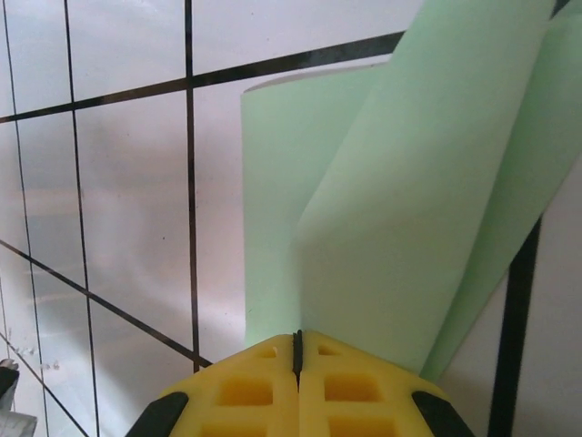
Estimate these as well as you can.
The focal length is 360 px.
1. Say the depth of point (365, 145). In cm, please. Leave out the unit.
7.7
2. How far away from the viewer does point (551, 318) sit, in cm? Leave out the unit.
6.3
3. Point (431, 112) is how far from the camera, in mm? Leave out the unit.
68
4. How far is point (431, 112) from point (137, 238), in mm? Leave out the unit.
130
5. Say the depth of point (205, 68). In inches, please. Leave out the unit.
4.5
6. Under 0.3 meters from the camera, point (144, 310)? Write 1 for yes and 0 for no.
1
